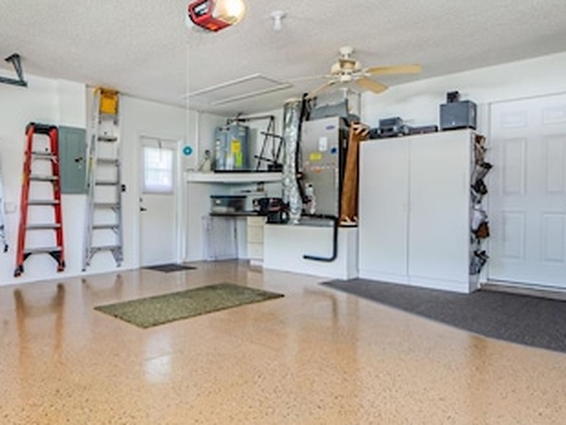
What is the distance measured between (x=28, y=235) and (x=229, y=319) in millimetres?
3035

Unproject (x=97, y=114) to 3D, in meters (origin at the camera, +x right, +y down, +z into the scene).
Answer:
(-2.63, -1.38, 5.60)

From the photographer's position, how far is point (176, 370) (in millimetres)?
2551

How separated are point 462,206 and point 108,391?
458 centimetres

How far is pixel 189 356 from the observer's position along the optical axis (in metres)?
2.82

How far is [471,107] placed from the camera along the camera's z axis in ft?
18.8

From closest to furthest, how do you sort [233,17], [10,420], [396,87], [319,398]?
[10,420]
[319,398]
[233,17]
[396,87]

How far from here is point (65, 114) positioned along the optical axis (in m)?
5.21

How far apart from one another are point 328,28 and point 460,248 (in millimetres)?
3007

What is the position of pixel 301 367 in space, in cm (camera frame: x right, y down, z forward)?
(7, 99, 281)

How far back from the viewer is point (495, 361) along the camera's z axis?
3208 mm

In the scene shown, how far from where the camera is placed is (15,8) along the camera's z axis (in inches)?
124

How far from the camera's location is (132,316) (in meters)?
3.64

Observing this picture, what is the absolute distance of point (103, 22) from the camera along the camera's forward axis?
11.7ft

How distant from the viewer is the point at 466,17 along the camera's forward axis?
4.21 metres

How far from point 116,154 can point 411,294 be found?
14.1 ft

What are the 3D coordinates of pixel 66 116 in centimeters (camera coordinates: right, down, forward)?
(-291, -129, 524)

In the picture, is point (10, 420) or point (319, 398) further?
point (319, 398)

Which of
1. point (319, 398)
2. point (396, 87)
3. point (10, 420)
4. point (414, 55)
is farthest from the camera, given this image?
point (396, 87)

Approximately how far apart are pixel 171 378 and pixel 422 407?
1.33m

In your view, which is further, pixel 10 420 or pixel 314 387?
pixel 314 387

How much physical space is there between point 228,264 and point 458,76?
4.06 m

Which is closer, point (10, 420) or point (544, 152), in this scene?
point (10, 420)
